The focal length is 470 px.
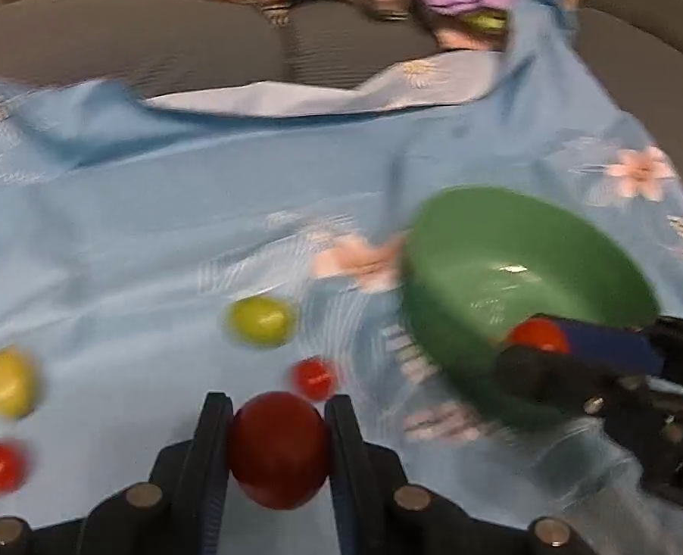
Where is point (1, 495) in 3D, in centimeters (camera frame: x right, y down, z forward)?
(-18.2, 12.0, 18.2)

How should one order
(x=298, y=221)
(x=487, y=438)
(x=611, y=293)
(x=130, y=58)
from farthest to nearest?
(x=130, y=58) → (x=298, y=221) → (x=611, y=293) → (x=487, y=438)

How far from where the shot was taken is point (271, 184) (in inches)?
18.71

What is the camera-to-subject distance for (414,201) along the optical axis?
45.4 centimetres

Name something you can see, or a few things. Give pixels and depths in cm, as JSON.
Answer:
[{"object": "red tomato", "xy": [279, 450], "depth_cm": 9.7}]

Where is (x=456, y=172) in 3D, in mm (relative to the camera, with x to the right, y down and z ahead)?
(154, -138, 588)

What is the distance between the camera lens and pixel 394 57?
2.138ft

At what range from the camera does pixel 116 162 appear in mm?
487

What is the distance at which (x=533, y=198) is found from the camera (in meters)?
0.385

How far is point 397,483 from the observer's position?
83mm

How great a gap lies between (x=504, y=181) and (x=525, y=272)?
0.839 feet

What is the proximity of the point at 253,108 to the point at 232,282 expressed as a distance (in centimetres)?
32.6

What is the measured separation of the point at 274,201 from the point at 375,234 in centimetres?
10.6

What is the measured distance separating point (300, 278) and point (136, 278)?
119 millimetres

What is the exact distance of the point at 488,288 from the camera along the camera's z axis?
39.0cm

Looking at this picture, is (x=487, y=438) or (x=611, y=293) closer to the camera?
(x=487, y=438)

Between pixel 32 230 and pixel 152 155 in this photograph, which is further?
pixel 152 155

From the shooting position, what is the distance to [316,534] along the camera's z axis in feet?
0.701
